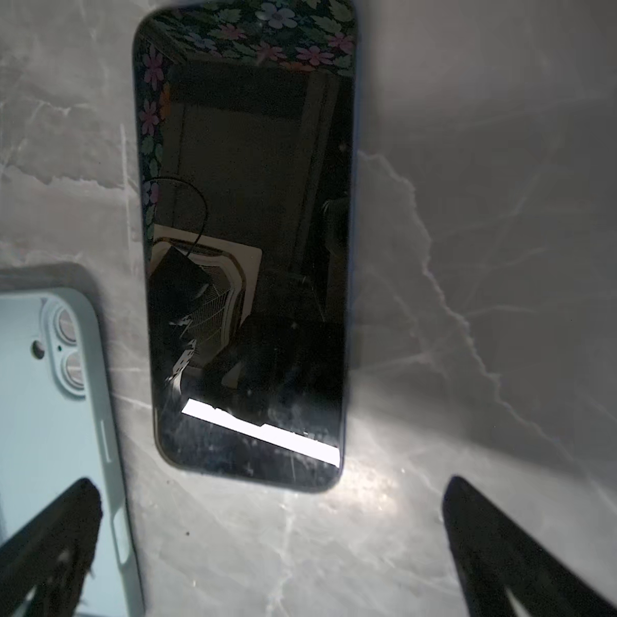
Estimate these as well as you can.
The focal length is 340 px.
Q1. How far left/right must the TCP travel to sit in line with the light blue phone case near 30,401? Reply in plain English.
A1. The side offset from the fingertips to the light blue phone case near 30,401 works out to 4.0 in to the left.

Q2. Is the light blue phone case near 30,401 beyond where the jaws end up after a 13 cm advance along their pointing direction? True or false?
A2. false

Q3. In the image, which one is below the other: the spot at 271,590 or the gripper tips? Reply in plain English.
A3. The spot at 271,590 appears below the gripper tips in the image.

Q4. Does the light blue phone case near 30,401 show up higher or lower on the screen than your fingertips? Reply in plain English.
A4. In the photo, the light blue phone case near 30,401 appears higher than the fingertips.

